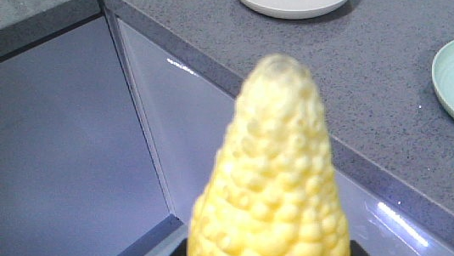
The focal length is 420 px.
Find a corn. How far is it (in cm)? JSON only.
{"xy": [268, 238], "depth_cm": 8.5}
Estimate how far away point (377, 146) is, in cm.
45.7
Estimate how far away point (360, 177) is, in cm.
47.7
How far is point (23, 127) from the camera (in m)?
0.720
